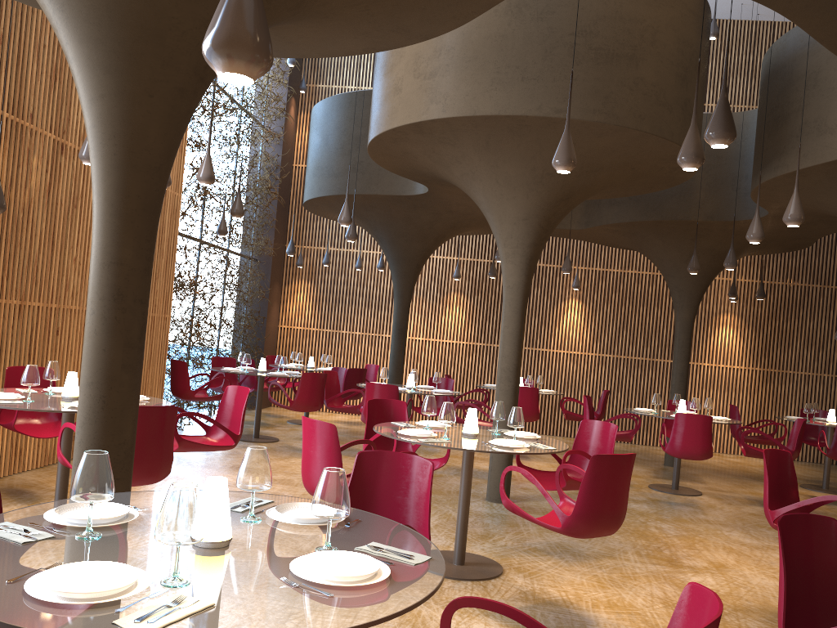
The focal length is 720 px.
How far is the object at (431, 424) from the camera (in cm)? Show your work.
Endpoints: (416, 424), (450, 424)
Physical span ≈ 31.0 cm
Span in pixels = 450 − 416 = 34 px
Distance = focal length × physical span ÷ span in pixels = 720 × 31.0 ÷ 34 = 656.5 cm
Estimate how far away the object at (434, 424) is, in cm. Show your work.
Endpoints: (416, 423), (446, 423)
Physical span ≈ 27.6 cm
Span in pixels = 446 − 416 = 30 px
Distance = focal length × physical span ÷ span in pixels = 720 × 27.6 ÷ 30 = 662.4 cm
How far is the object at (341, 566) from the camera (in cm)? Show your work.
Endpoints: (292, 562), (380, 567)
Physical span ≈ 29.0 cm
Span in pixels = √((380 − 292)² + (567 − 562)²) = 88 px
Distance = focal length × physical span ÷ span in pixels = 720 × 29.0 ÷ 88 = 237.3 cm
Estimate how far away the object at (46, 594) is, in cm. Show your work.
Endpoints: (24, 582), (148, 586)
Physical span ≈ 35.4 cm
Span in pixels = √((148 − 24)² + (586 − 582)²) = 124 px
Distance = focal length × physical span ÷ span in pixels = 720 × 35.4 ÷ 124 = 205.5 cm
